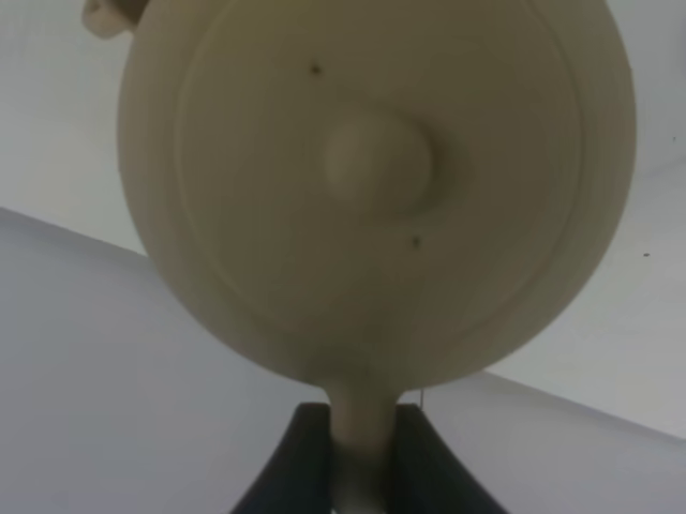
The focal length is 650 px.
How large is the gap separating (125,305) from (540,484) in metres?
0.307

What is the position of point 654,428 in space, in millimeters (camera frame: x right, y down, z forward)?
(229, 128, 482)

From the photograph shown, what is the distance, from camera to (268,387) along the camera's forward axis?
17.31 inches

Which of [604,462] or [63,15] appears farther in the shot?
[604,462]

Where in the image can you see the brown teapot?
(375, 182)

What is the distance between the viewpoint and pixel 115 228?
356 millimetres

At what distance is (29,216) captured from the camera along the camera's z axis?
0.344 metres

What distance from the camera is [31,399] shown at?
0.390 meters

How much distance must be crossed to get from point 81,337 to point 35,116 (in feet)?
0.494

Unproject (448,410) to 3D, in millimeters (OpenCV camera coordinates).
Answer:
(71, 104, 434)

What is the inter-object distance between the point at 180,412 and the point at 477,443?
0.653 ft

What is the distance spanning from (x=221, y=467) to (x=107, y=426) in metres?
0.081

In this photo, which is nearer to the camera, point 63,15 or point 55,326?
point 63,15

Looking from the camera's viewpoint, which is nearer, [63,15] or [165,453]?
[63,15]

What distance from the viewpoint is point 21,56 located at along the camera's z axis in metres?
0.263

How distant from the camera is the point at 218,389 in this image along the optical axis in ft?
1.413

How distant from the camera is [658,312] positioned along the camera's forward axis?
359mm

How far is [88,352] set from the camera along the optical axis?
1.294 ft
